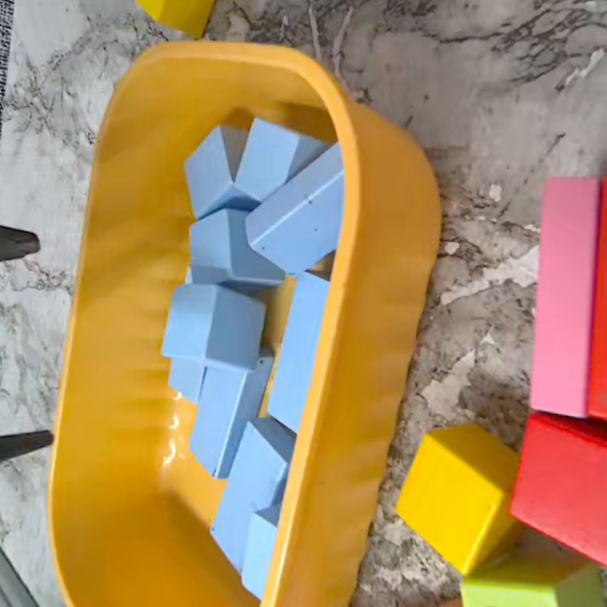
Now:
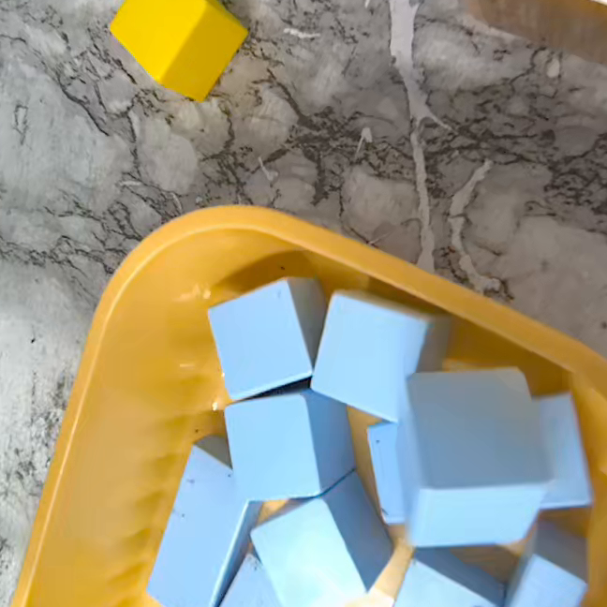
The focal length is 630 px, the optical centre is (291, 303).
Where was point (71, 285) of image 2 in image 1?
hidden
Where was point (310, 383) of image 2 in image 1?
[231, 197]
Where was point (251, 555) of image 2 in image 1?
[219, 334]
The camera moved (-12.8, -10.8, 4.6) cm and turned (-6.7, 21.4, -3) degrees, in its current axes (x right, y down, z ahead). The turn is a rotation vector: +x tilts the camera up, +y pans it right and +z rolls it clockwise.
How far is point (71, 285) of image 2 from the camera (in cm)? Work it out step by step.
Same point in image 1: hidden, so can't triangulate
Depth by eye ≈ 27.8 cm
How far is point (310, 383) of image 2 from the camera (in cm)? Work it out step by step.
Same point in image 1: (231, 197)
Lens distortion: small, but non-square pixels can throw off triangulation
Depth by eye ≈ 20.1 cm
